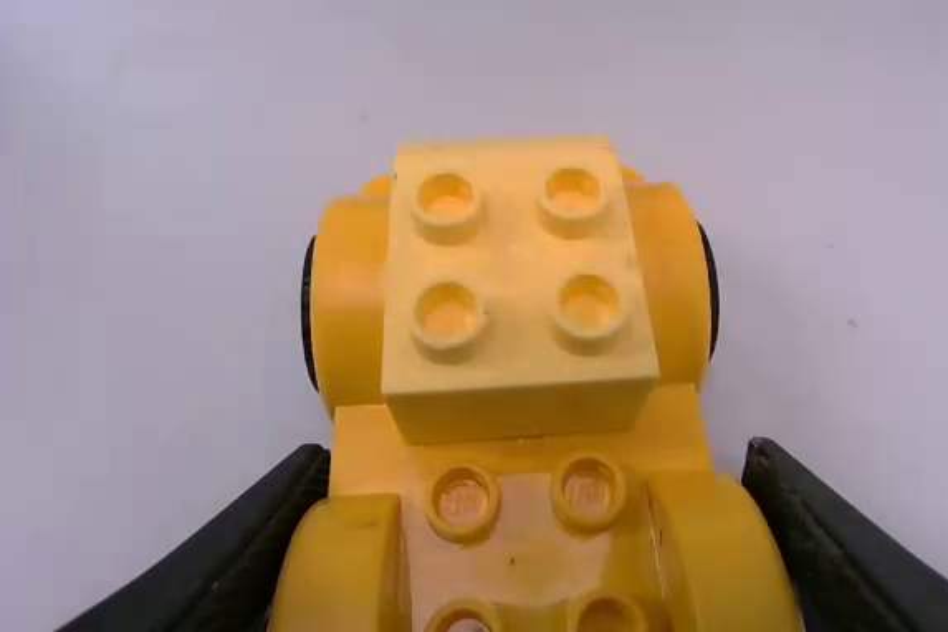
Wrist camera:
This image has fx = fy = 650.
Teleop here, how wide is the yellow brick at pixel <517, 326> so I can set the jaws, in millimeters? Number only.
31
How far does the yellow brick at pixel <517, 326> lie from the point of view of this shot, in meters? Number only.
0.076
